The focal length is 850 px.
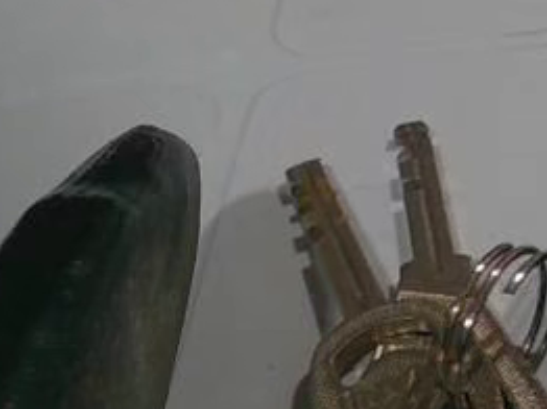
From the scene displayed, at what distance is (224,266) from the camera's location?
0.12 meters

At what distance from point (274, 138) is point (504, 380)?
0.191 feet

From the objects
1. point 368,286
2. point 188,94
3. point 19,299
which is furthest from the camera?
point 188,94

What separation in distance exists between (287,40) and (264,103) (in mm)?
19

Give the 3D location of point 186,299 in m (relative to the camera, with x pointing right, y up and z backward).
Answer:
(-0.011, -0.012, -0.109)

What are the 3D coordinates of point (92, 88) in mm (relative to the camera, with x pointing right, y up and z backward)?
(-32, 21, -154)

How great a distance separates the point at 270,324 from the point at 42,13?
0.10 metres

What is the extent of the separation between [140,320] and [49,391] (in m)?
0.02

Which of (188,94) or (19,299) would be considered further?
(188,94)

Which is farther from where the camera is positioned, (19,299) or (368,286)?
(368,286)

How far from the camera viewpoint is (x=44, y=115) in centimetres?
15.0

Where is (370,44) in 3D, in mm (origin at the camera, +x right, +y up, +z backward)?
(17, 29, -150)

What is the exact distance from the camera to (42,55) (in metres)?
0.16

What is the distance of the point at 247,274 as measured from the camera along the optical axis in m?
0.12

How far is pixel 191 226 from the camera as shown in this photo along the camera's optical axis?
4.30 inches

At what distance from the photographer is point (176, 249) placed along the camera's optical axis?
0.329ft

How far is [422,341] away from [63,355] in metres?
0.04

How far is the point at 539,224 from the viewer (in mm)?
113

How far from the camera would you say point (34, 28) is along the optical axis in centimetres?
17.3

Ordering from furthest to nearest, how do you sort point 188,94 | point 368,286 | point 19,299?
point 188,94
point 368,286
point 19,299

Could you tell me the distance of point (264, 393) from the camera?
10.1 cm

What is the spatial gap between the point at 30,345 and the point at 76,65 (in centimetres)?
10.4
